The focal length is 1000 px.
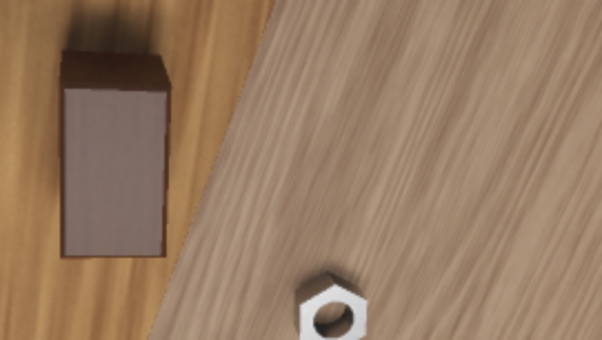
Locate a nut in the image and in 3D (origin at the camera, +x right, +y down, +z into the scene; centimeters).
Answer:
[334, 330], at (1.0, 4.7, 29.3)

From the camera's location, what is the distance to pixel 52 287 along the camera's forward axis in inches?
10.94

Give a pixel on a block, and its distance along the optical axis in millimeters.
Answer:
[114, 154], 232 millimeters

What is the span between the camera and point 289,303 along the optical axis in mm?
293

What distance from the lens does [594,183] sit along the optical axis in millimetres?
301

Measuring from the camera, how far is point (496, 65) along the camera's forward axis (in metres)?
0.28
